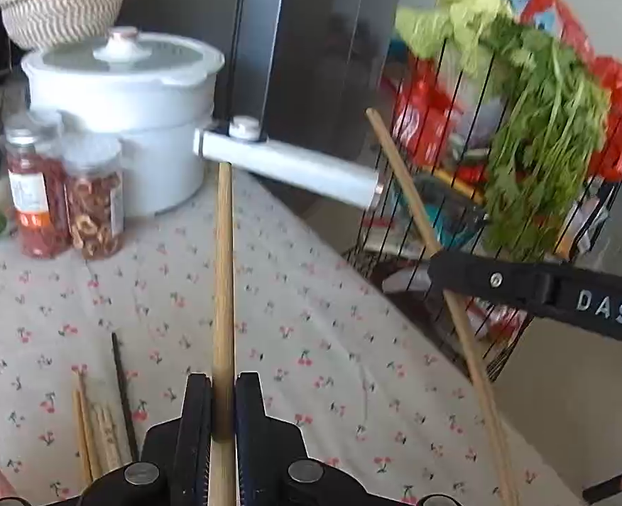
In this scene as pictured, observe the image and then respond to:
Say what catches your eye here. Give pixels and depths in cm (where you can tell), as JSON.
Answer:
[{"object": "white pot", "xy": [123, 101], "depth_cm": 37.0}, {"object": "single long wooden chopstick", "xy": [223, 281]}]

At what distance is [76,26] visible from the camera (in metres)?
0.410

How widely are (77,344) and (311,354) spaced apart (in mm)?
206

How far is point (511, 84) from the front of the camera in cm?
40.7

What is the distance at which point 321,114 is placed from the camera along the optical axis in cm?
97.1

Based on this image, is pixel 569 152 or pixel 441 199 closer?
pixel 569 152

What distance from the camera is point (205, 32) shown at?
0.640m

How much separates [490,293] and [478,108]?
325 mm

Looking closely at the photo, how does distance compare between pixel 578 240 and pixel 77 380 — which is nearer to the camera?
pixel 77 380

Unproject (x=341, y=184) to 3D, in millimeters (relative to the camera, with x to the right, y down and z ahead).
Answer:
(33, -71, 455)

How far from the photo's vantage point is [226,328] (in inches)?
5.49

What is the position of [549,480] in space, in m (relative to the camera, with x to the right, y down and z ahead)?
(0.231, 0.198, 0.318)

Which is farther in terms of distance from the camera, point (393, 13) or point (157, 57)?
point (393, 13)

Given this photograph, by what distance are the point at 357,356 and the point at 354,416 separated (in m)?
0.065

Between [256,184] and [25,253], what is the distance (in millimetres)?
322

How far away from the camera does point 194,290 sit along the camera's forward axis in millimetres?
413

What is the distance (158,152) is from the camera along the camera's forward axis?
1.398 feet

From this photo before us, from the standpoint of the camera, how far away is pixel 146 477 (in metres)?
0.070
